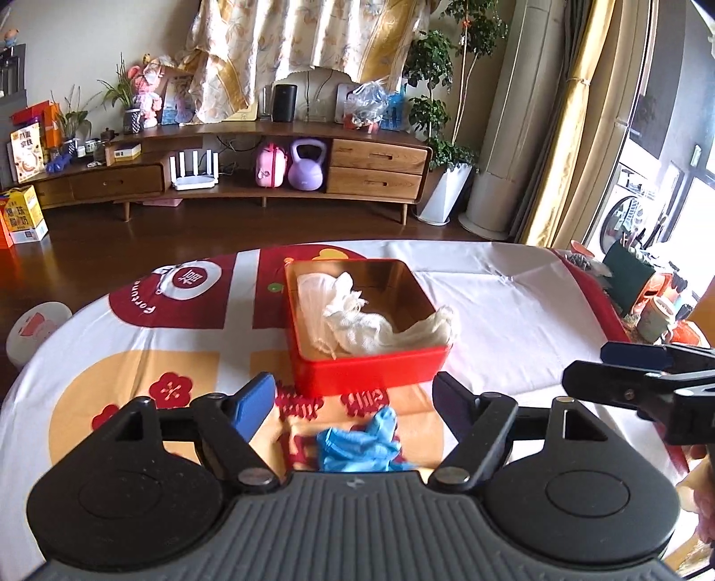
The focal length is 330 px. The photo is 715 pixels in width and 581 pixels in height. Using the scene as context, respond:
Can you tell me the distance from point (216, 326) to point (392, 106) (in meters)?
1.693

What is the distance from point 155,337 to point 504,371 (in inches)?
18.69

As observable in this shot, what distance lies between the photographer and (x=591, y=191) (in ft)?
4.780

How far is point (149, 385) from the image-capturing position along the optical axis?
0.324 meters

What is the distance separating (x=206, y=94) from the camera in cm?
134.0

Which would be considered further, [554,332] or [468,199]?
[468,199]

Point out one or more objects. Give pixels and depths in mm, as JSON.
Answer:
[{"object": "cloth-covered table", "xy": [514, 309], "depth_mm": 548}, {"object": "crumpled blue thin glove", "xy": [358, 445], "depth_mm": 304}]

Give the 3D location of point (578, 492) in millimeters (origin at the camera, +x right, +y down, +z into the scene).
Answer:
(42, 36, 44)

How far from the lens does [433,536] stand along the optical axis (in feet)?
0.143

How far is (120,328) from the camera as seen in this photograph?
0.377 meters

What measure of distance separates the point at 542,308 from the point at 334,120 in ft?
5.201

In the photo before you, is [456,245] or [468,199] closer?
[456,245]

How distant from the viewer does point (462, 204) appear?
2.025m

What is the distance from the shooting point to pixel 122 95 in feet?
3.872

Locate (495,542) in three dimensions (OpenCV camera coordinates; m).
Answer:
(0.023, 0.040, 0.040)

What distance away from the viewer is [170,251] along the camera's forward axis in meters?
1.352

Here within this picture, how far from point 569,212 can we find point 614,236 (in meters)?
0.596
